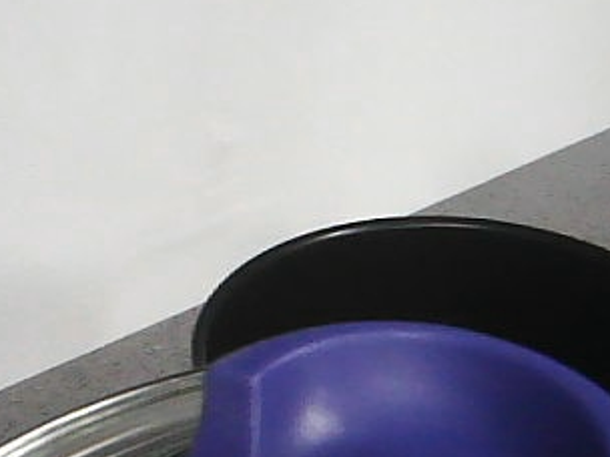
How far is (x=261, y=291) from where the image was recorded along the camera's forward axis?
362mm

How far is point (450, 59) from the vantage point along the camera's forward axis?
2.134 ft

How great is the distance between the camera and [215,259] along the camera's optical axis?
1.908 feet

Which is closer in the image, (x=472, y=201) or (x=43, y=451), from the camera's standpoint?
(x=43, y=451)

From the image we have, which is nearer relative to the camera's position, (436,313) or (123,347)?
(436,313)

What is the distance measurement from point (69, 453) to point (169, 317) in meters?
0.409

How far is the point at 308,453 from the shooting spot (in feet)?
0.374

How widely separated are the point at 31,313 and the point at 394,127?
25.5cm

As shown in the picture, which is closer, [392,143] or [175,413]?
[175,413]

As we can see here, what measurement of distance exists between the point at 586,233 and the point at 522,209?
0.173 ft

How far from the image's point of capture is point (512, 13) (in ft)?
2.221

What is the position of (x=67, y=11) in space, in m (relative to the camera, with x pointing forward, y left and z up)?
(0.467, 0.107, 0.098)

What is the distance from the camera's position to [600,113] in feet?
2.614

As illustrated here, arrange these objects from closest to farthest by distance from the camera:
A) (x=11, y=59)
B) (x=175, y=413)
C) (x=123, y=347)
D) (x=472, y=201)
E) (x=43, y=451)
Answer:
(x=43, y=451), (x=175, y=413), (x=11, y=59), (x=123, y=347), (x=472, y=201)

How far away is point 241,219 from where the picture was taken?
0.583 meters

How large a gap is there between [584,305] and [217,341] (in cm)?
14.9

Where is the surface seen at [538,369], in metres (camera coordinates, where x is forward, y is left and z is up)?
(0.117, -0.028, -0.017)

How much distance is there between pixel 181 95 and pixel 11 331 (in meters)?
0.147

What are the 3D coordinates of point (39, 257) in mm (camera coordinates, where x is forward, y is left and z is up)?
(505, 131, -15)

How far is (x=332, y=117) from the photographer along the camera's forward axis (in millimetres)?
599

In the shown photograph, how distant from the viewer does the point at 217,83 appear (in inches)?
21.09

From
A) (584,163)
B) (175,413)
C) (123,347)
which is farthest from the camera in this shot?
(584,163)
